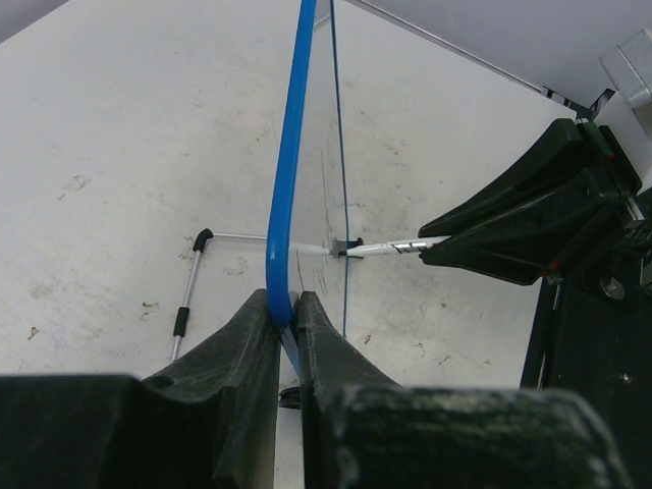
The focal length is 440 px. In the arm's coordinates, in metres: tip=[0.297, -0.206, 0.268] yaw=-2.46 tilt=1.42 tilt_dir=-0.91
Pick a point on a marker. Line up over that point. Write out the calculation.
Marker: pixel (401, 247)
Spot straight below the gripper: (238, 423)
Offset right in the picture ≈ 0.100 m
Offset up in the picture ≈ 0.104 m
Picture right, in the arm's axes = (cos(yaw), sin(yaw)) = (cos(-2.46), sin(-2.46)) = (-0.777, -0.630)
Picture up, in the arm's axes = (-sin(yaw), cos(yaw)) = (0.630, -0.777)
Move = offset right × picture right + offset up × picture up = 0.100 × (-0.777, -0.630) + 0.104 × (0.630, -0.777) = (-0.012, -0.144) m
Goal = tip + move = (0.297, -0.206) + (-0.012, -0.144) = (0.285, -0.350) m
Length of the move = √((-0.012)² + (-0.144)²) = 0.144 m
Lined up before the move (within 0.02 m)? 0.144 ≥ 0.02, so no
